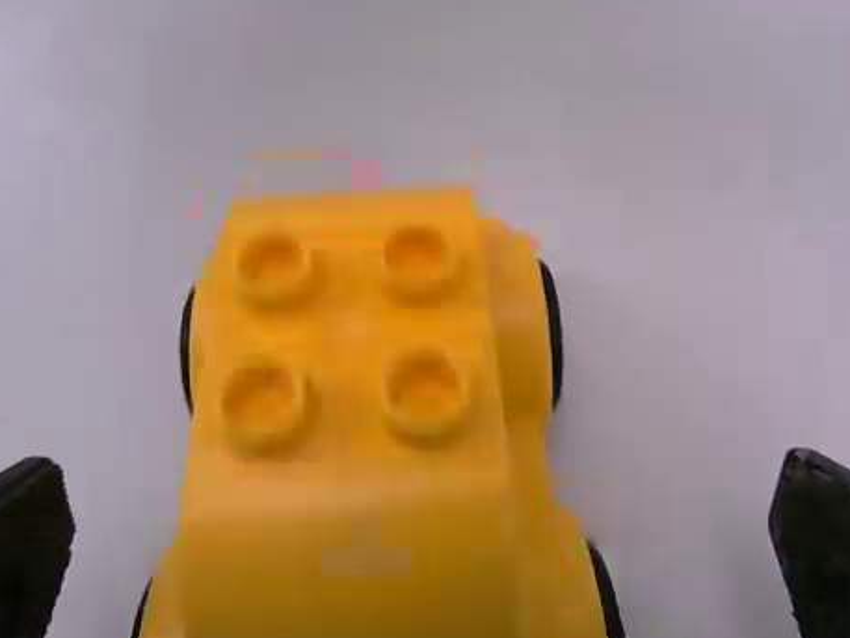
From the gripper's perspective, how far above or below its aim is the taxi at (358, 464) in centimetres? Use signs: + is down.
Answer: -1.7
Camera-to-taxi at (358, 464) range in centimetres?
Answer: 7.7
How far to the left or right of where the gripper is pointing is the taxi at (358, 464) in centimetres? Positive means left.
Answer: +0.6
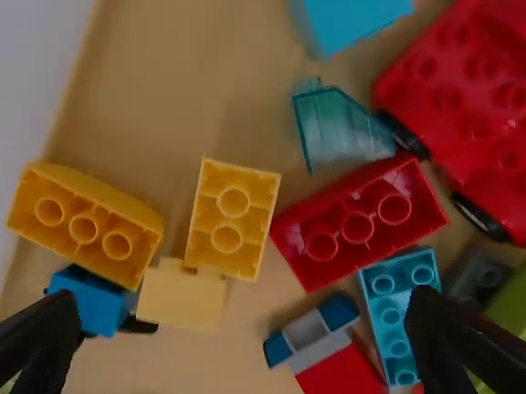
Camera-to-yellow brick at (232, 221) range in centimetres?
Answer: 15.5
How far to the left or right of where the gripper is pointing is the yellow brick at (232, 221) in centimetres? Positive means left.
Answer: +0.4
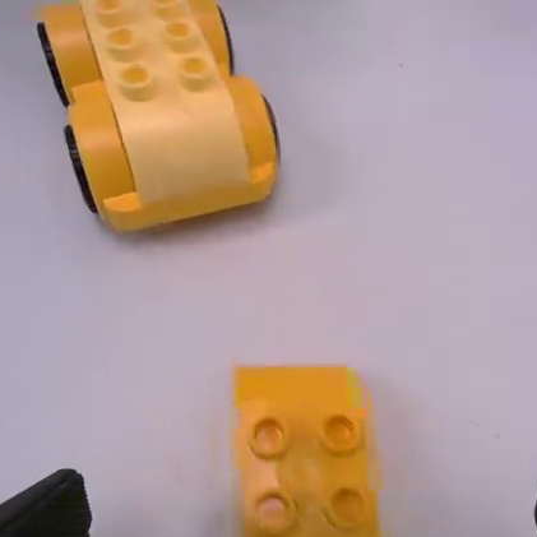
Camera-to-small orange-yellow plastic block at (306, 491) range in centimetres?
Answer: 10.2
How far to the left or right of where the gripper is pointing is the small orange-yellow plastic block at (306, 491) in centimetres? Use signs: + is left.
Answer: +0.1
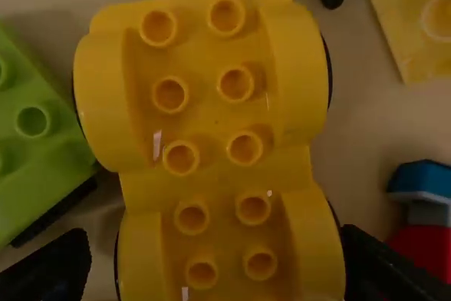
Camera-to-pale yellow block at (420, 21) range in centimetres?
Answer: 8.9
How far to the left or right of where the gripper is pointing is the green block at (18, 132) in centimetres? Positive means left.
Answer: +5.1
